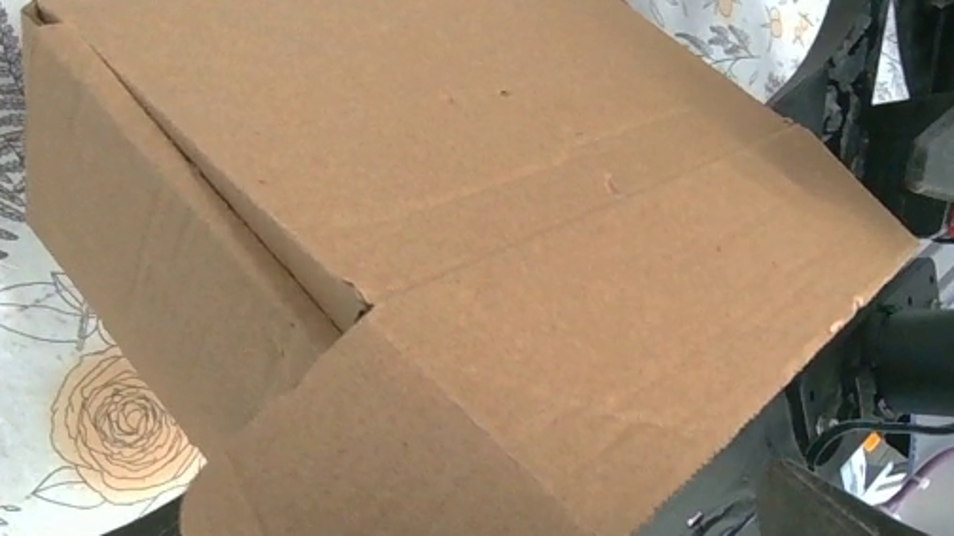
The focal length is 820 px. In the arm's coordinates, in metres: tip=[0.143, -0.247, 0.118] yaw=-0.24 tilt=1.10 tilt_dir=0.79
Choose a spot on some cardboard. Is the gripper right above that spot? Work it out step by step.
Cardboard: at (460, 254)
Going straight down, the gripper lands at: (250, 434)
Gap right in the image: about -0.020 m (measured in the arm's xy plane; from this camera angle, the point appears right of the landing spot)
Gap up in the image: about 0.037 m
Image right, in the arm's axes = (cos(yaw), sin(yaw)) = (cos(-0.24), sin(-0.24)) = (0.971, -0.238)
Image up, in the arm's axes = (-sin(yaw), cos(yaw)) = (0.238, 0.971)
Move = gap right * image right + gap up * image up = -0.020 * (0.971, -0.238) + 0.037 * (0.238, 0.971) = (-0.011, 0.041) m
Target = tip + move = (0.143, -0.247) + (-0.011, 0.041) = (0.132, -0.206) m
Distance to move = sqrt((-0.011)^2 + 0.041^2) = 0.042 m
Lined up (within 0.02 m)? 0.042 >= 0.02, so no
